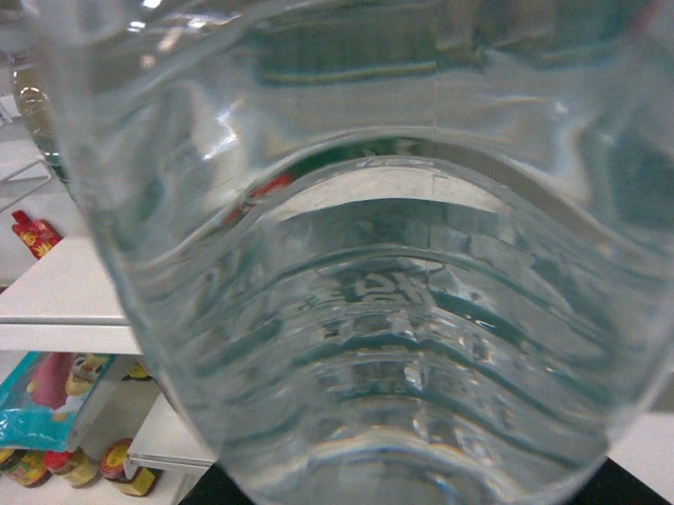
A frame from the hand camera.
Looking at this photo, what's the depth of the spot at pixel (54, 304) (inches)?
16.4 in

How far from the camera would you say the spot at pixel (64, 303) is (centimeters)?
41.5 cm

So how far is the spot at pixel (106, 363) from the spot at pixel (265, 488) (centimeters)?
67.9 cm

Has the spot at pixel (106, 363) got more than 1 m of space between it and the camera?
no

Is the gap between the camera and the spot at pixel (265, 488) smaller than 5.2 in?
yes

